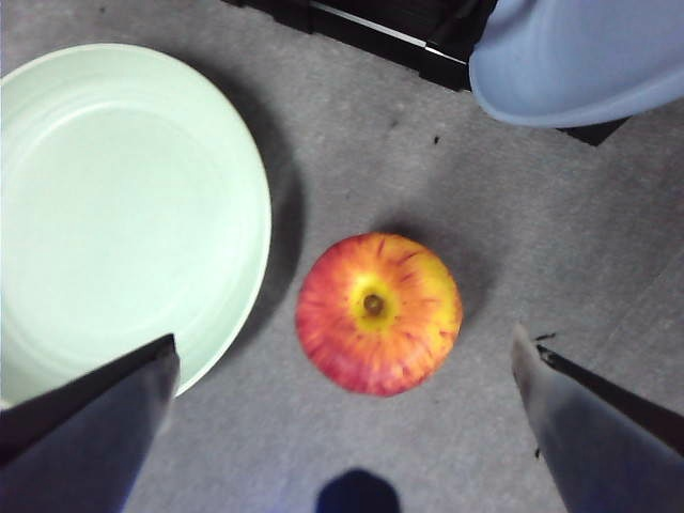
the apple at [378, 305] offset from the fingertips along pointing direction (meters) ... 0.059
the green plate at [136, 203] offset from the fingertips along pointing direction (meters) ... 0.152
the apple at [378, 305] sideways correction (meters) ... right by 0.012
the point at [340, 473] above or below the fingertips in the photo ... below
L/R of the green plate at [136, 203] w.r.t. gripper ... left
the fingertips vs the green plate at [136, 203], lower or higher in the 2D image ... lower
